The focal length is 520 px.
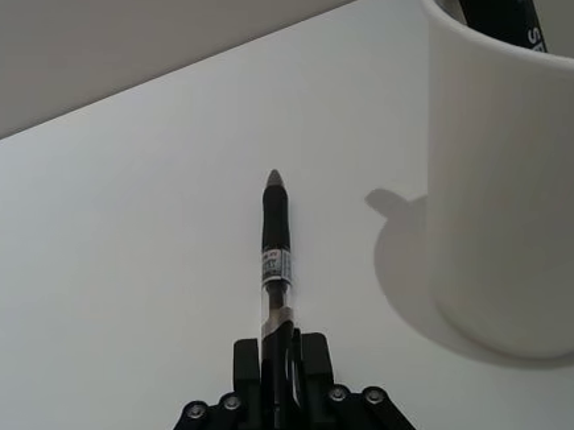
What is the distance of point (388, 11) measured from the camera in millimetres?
413

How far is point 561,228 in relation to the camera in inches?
5.31

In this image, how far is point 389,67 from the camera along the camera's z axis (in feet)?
1.151

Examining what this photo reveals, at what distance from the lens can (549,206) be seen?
13.1cm

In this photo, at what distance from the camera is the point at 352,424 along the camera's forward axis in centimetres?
14.4

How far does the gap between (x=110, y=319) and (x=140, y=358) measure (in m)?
0.024

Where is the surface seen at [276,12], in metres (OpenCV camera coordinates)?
(-0.008, -0.157, 0.394)

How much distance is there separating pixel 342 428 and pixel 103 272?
0.450 feet

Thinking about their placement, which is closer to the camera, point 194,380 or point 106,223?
point 194,380

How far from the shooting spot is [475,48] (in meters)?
0.114

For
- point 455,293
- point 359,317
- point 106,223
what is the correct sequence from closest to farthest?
point 455,293 → point 359,317 → point 106,223

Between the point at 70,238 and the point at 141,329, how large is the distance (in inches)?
2.72

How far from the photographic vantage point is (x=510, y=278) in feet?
0.522

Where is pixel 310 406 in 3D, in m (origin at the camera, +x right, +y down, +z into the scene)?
(0.007, 0.054, 0.151)

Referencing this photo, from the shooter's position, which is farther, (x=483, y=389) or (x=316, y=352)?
(x=483, y=389)

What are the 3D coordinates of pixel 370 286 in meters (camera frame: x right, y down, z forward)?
(0.035, 0.030, 0.223)

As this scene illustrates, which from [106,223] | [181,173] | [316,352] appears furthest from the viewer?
[181,173]

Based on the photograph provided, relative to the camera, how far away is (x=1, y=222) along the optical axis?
10.22 inches

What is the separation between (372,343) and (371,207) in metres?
0.076

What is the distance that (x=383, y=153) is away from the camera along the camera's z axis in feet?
0.940

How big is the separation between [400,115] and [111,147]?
173 millimetres

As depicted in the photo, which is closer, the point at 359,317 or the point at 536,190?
the point at 536,190

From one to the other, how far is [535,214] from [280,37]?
0.962ft
